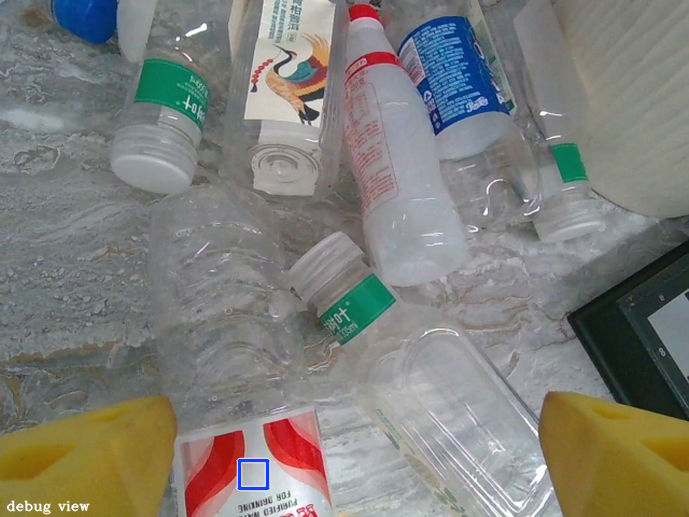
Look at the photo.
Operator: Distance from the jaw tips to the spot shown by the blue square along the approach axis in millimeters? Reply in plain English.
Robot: 37 mm or so.
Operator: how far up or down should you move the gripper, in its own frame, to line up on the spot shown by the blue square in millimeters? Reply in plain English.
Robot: 67 mm down relative to the gripper axis.
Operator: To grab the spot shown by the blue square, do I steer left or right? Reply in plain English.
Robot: It's left for the spot shown by the blue square.
